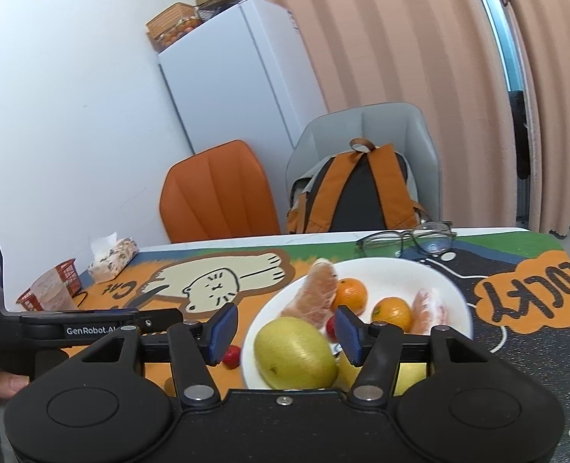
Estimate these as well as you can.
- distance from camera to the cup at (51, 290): 42 centimeters
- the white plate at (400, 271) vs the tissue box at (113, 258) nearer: the white plate
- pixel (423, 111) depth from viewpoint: 117 centimeters
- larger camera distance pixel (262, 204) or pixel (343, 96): pixel (343, 96)
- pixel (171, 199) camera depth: 111 centimeters
